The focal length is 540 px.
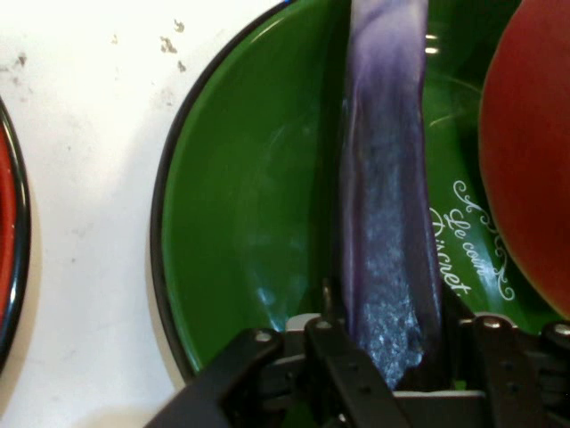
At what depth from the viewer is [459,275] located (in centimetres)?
22.4

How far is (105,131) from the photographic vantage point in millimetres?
228

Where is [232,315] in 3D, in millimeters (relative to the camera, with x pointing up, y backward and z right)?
(-38, -198, -19)

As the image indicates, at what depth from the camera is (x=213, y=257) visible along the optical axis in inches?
7.91

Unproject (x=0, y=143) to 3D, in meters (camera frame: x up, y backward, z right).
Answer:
(0.024, -0.183, -0.096)

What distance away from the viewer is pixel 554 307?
204mm

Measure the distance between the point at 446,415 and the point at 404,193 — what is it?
81 mm

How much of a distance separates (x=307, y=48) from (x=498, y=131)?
3.31 inches

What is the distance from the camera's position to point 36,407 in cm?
19.6

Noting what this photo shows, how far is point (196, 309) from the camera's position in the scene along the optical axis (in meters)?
0.185

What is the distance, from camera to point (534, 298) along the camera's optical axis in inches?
8.83

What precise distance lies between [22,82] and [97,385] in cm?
13.0

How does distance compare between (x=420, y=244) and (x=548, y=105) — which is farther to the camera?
(x=548, y=105)

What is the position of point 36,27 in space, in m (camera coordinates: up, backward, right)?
(0.082, -0.239, -0.110)

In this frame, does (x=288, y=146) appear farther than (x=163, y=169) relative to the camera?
Yes

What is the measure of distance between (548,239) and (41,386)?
19.3 centimetres

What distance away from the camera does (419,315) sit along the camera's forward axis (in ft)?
0.529

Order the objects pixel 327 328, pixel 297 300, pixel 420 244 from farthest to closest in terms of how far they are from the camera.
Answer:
pixel 297 300 → pixel 420 244 → pixel 327 328

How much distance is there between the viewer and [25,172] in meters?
0.186

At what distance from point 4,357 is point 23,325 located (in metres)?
0.036

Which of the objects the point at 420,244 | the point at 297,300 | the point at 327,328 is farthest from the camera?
the point at 297,300

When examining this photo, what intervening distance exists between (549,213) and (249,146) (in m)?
0.117

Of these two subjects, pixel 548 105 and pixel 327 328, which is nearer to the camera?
pixel 327 328
